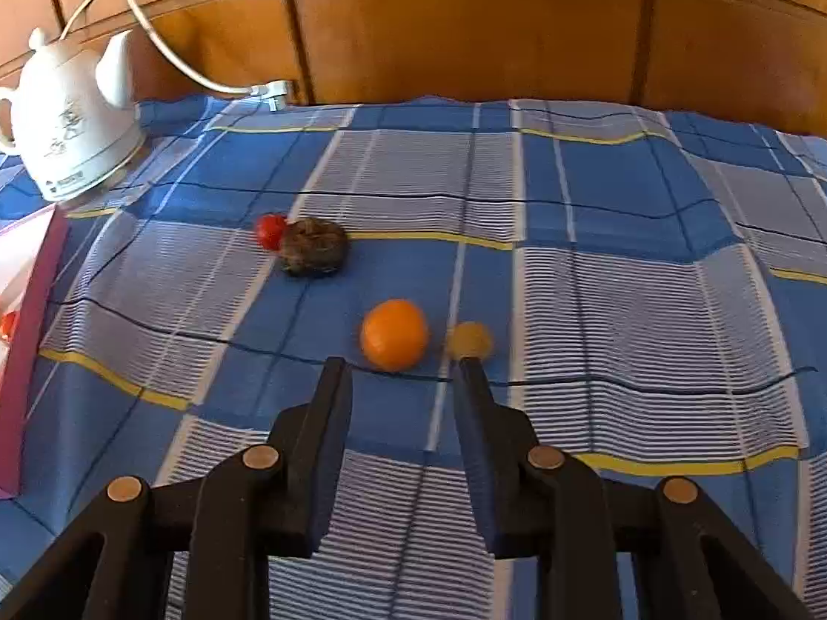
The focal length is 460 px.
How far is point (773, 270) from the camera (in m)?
0.260
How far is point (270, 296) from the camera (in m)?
0.288
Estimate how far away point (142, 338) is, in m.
0.264
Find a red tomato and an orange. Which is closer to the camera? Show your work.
Red tomato: pixel (269, 228), depth ≈ 31.3 cm
Orange: pixel (393, 338), depth ≈ 23.1 cm
Comparison: 23.1 < 31.3
Closer: orange
